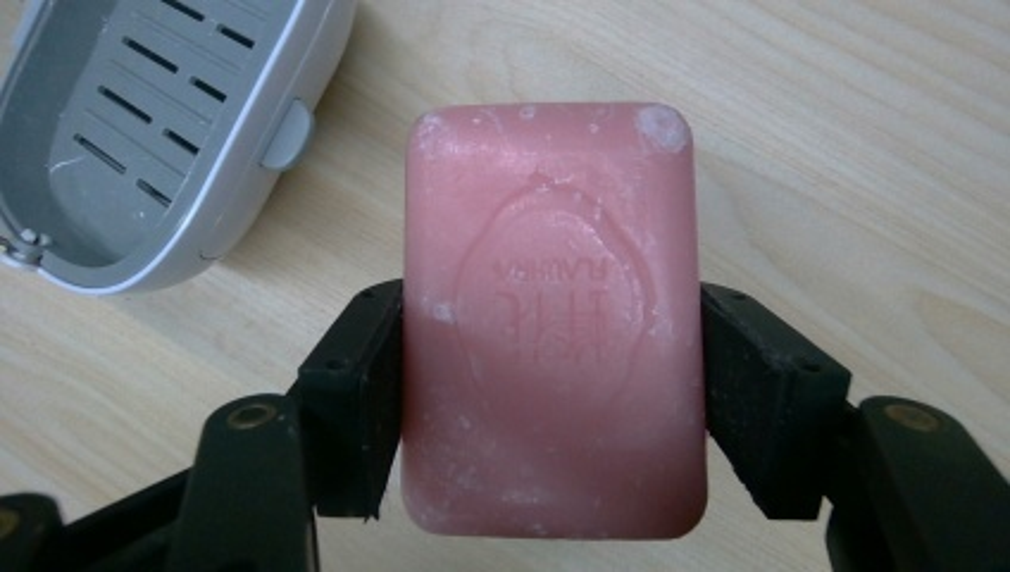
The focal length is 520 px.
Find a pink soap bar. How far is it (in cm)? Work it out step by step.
Pixel: (556, 401)
Edge pixels: (555, 106), (555, 537)
Size in the image = 537 - 106 = 431 px
Physical size ≈ 7.1 cm
Distance = focal length × physical size / size in the image = 520 × 7.1 / 431 = 8.6 cm
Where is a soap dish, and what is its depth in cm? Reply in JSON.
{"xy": [163, 89], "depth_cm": 15.0}
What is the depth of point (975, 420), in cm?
16.7
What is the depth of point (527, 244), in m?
0.09
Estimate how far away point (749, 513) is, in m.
0.17
